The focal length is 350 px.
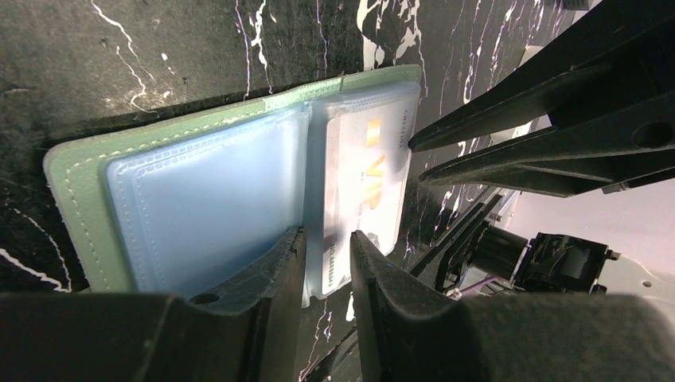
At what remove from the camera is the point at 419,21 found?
0.567ft

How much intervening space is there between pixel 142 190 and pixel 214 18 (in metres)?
0.049

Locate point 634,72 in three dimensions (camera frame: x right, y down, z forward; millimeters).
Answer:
(118, -47, 132)

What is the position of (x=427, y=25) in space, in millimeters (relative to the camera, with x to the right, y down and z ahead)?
(50, -89, 180)

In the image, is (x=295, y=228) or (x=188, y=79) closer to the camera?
(x=188, y=79)

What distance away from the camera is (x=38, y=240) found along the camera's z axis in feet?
0.255

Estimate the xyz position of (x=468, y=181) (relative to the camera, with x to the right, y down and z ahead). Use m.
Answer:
(0.061, -0.006, 0.153)

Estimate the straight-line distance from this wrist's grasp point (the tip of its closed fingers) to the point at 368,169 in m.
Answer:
0.034

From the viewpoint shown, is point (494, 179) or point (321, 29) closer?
point (321, 29)

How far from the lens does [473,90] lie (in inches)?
10.64

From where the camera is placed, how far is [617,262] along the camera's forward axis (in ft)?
1.198

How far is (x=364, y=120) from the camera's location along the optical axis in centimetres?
13.6

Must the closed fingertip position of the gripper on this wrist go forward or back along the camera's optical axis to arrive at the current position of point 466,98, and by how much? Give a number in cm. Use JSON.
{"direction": "forward", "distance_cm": 11.5}

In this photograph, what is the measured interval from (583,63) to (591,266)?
0.336 m

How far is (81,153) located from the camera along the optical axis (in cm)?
7.5

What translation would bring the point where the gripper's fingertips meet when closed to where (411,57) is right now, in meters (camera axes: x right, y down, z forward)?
(0.044, -0.089, 0.029)

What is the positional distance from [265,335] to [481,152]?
0.117 m

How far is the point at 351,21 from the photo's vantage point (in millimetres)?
134

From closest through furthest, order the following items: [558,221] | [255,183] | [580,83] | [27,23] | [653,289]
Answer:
[27,23], [255,183], [580,83], [653,289], [558,221]

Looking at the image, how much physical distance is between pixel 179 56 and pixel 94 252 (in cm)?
5.3

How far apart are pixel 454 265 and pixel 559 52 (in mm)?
334

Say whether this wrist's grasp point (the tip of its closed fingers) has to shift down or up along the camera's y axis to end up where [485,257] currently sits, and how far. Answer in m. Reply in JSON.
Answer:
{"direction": "down", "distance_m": 0.064}

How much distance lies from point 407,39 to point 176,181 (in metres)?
0.134

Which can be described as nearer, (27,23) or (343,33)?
(27,23)

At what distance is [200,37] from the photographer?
90 millimetres

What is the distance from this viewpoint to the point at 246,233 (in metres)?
0.118

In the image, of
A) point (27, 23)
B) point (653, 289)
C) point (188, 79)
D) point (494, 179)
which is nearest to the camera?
point (27, 23)
